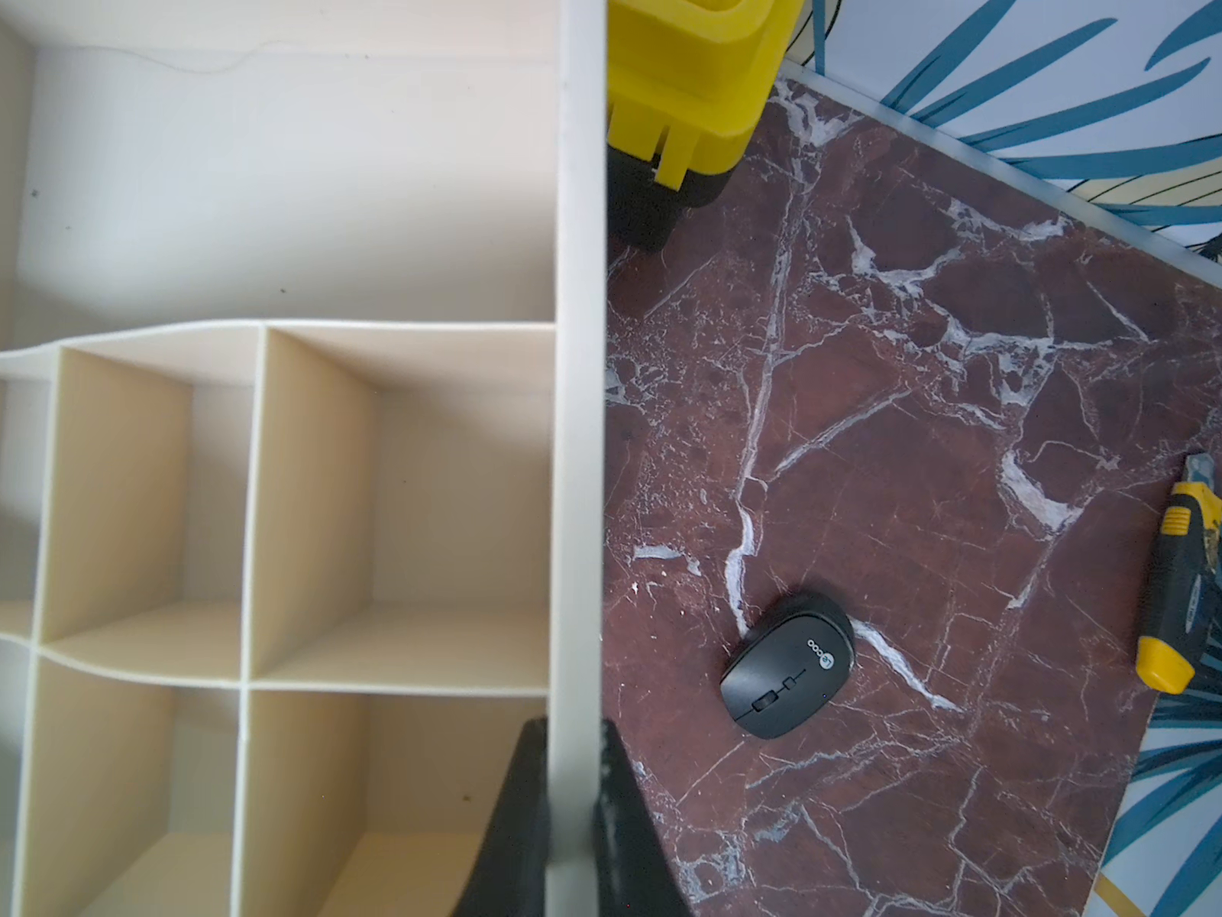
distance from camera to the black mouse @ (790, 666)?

It's roughly 33.4 cm from the lens.

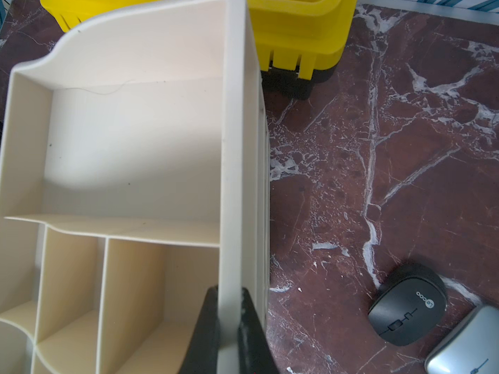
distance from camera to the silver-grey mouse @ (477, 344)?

It's roughly 27.4 cm from the lens.

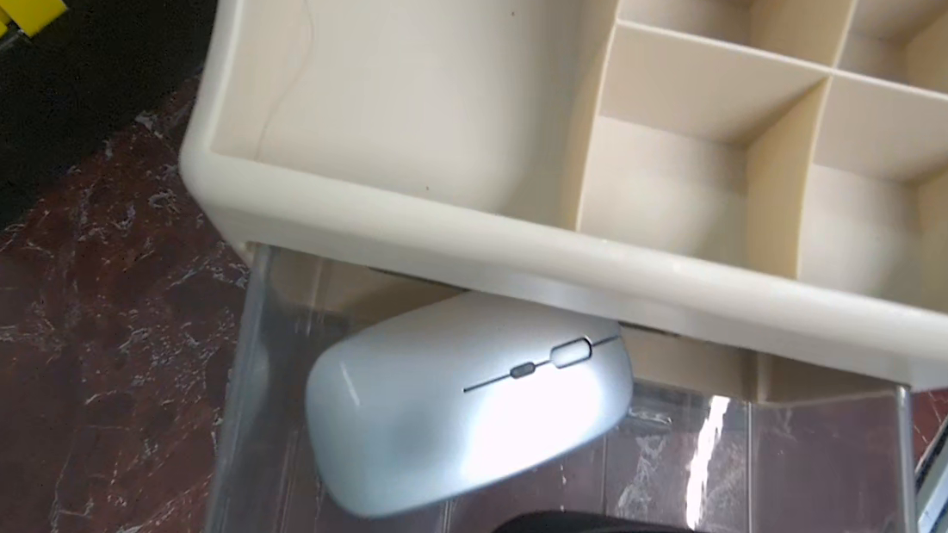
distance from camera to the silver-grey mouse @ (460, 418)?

It's roughly 18.0 cm from the lens.

